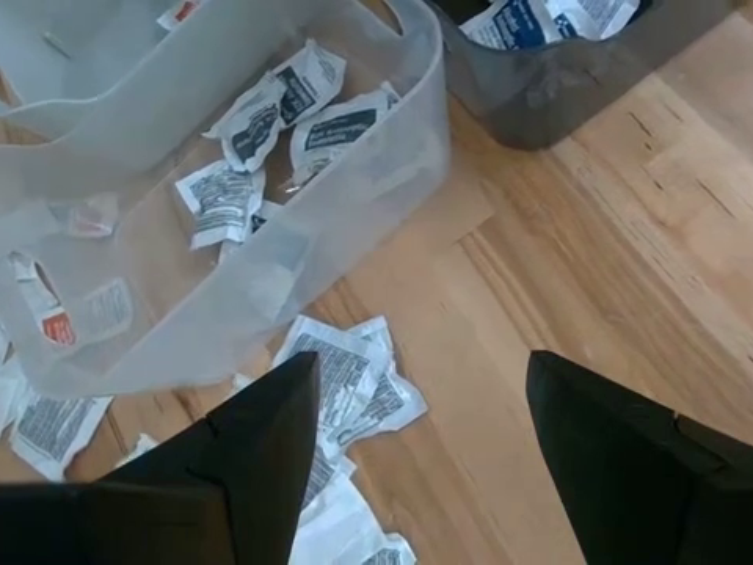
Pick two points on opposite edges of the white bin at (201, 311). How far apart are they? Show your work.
Real span ≈ 13.8 cm
Edge pixels: (150, 72), (302, 307)
Span in the image = √((302 − 150)² + (307 − 72)²) = 280 px
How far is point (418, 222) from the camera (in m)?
0.242
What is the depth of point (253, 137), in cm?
26.4
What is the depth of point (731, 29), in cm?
22.2
